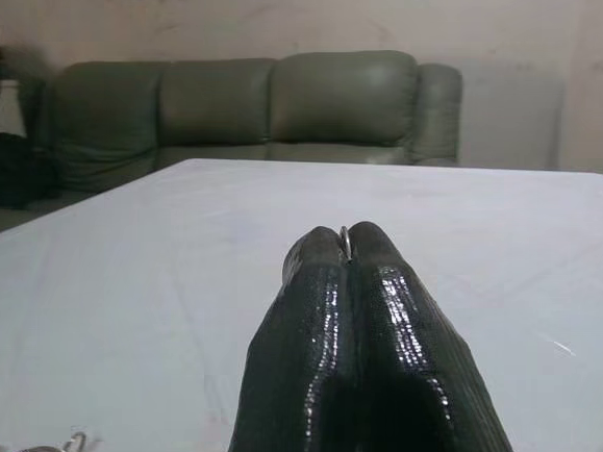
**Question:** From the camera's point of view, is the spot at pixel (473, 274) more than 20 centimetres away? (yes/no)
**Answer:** Yes

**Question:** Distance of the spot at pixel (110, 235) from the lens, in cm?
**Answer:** Approximately 47.8 centimetres

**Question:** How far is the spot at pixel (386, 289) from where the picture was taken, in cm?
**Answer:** Approximately 6.9 centimetres

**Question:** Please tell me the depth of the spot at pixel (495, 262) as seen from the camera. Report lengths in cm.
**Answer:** Approximately 39.0 centimetres

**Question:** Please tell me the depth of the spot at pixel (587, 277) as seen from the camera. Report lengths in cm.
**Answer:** Approximately 36.1 centimetres

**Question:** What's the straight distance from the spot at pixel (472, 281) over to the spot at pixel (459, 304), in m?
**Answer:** Approximately 0.044 metres

